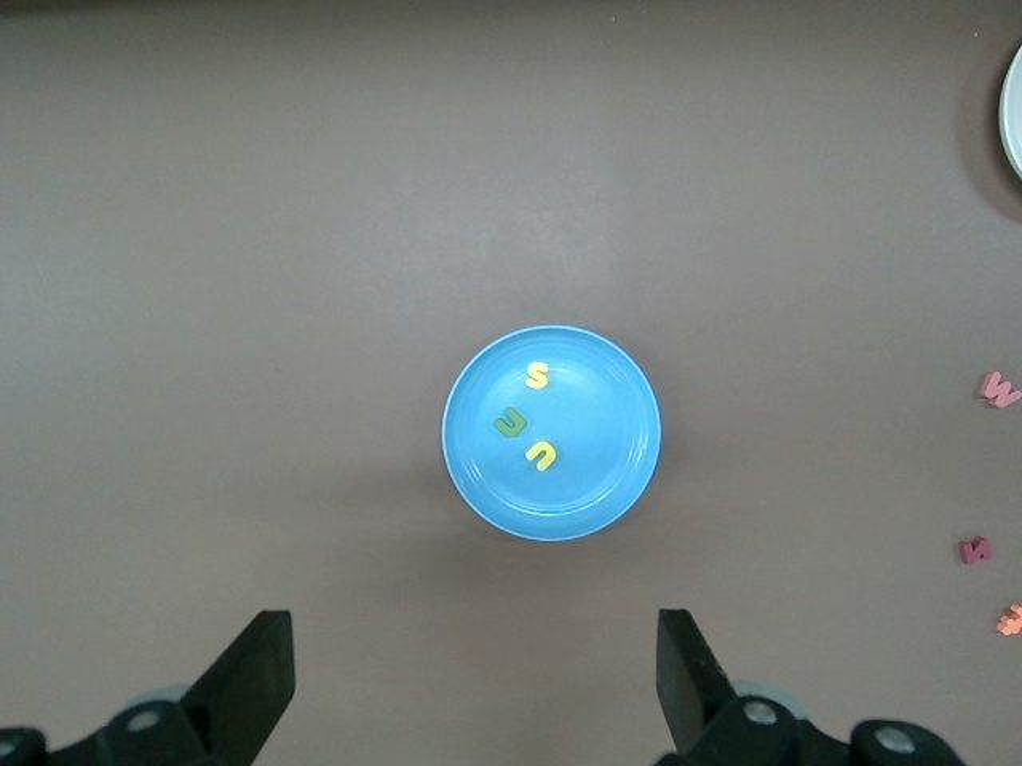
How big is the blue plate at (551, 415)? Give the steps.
Real size ~ 19.6 cm
Edges: (443, 433), (660, 433)
Size in pixels = 660 - 443 = 217 px
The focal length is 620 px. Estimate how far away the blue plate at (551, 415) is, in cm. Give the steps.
Distance = focal length * real size / size in pixels = 620 * 19.6 / 217 = 56.0 cm
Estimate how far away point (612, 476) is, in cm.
57.6
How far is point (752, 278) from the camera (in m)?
0.571
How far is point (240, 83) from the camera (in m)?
0.552
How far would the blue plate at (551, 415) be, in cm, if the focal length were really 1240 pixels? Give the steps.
Distance = focal length * real size / size in pixels = 1240 * 19.6 / 217 = 112.0 cm
